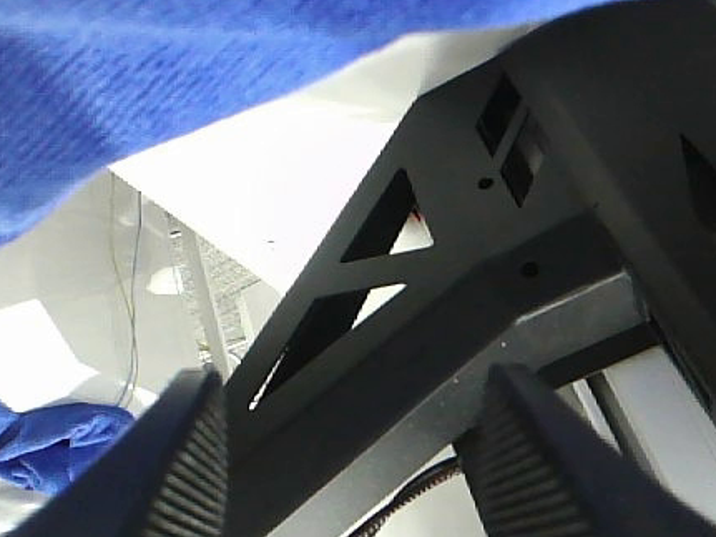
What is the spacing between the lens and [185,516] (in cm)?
9.5

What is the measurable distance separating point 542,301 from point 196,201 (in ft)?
0.78

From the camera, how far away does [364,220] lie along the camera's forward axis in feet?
1.19

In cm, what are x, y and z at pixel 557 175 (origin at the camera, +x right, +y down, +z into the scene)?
(7.9, -3.7, 32.4)

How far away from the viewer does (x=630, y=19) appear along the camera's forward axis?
0.34 m

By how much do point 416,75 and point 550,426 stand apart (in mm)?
308

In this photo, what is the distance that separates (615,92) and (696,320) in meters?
0.11

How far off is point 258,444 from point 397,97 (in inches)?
7.24

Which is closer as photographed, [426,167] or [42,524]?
[42,524]

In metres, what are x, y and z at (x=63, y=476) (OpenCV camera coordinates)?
(-0.270, 0.190, 0.771)

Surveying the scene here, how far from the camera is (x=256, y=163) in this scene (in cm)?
43.6

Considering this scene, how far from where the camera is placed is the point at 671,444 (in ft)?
1.22

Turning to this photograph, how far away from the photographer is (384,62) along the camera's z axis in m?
0.37

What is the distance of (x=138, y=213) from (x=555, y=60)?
67.9 cm

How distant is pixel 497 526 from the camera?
11.4cm

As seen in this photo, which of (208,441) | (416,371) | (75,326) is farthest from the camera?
(75,326)

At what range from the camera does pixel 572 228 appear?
0.30 meters

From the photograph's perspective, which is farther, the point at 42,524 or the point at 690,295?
the point at 690,295

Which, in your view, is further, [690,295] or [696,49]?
[696,49]

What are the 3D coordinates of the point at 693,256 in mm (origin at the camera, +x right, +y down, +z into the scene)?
(107, -4, 265)

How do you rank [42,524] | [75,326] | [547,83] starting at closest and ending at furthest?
[42,524] → [547,83] → [75,326]

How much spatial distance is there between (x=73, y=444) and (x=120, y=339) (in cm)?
11.3

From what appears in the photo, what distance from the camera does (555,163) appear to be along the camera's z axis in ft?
1.07
